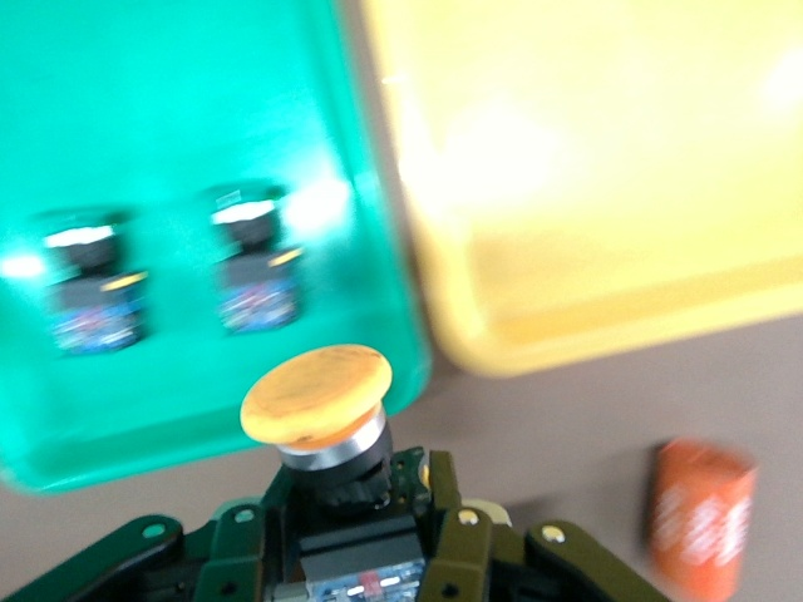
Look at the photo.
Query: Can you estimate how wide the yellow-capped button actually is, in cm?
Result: around 4.1 centimetres
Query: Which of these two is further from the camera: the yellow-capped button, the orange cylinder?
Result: the orange cylinder
